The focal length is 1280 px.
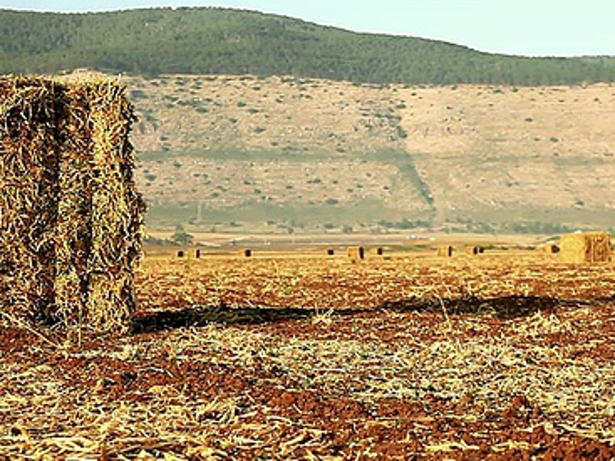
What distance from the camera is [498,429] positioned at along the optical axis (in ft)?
27.5

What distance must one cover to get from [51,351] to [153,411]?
4.24 metres

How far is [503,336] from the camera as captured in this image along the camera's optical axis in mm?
14313

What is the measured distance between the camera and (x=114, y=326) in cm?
1501

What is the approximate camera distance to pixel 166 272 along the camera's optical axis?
3160 centimetres

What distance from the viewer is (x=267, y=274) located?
99.5ft

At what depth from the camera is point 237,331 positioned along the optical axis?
49.0 feet

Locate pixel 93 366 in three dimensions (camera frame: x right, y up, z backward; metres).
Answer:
(-2.01, -1.27, -11.98)

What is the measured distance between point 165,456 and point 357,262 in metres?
32.3

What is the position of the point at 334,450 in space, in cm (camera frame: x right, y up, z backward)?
(16, -134, -779)

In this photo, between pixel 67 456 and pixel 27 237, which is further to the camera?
pixel 27 237

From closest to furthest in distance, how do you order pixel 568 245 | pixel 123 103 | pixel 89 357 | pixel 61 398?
1. pixel 61 398
2. pixel 89 357
3. pixel 123 103
4. pixel 568 245

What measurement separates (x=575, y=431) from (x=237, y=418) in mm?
2333

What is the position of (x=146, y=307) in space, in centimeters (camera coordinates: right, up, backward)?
(-238, -114, -1885)

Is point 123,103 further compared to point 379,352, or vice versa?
point 123,103

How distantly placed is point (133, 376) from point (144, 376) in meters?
0.10

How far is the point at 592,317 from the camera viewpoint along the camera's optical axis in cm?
1633

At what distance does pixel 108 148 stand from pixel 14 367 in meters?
3.82

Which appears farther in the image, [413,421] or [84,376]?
[84,376]

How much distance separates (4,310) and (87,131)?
7.60ft

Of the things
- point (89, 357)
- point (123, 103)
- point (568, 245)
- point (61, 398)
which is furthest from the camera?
point (568, 245)

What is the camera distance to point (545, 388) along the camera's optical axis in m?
10.3

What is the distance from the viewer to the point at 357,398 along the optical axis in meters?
9.98
